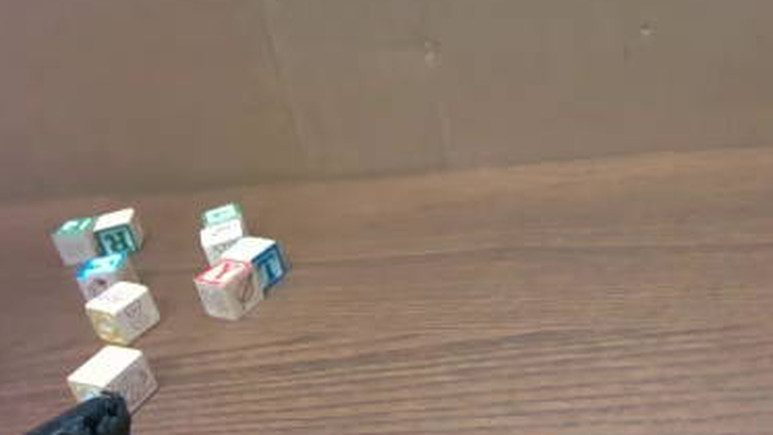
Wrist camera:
Q: Panning which way, left or right, would be a mistake if you want the white-faced cube seen at (226, 284) centred in the shot?
1) left
2) right
A: 2) right
Q: If air were blown at the white-faced cube seen at (226, 284) from the photo's middle outward, which way would the white-faced cube seen at (226, 284) be pushed, left or right?
1) right
2) left
A: 2) left
Q: Which side of the image is free of the owl cube seen at (121, 309), left or right?
1) right
2) left
A: 1) right
